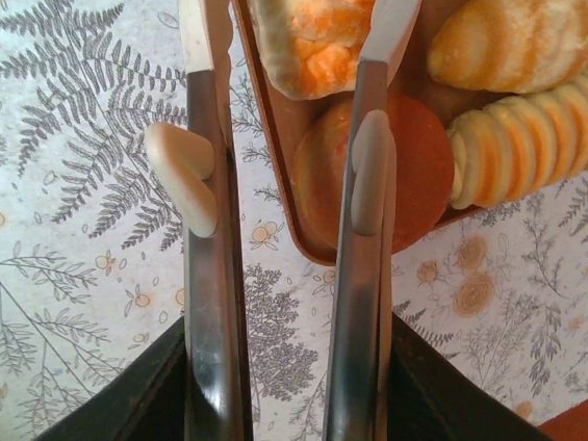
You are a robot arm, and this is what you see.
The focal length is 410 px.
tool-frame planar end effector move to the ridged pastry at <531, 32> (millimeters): 132 to the right, 53 up
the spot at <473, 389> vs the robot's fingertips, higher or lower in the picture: lower
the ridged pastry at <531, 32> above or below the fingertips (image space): above
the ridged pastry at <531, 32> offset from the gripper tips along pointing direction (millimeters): 158
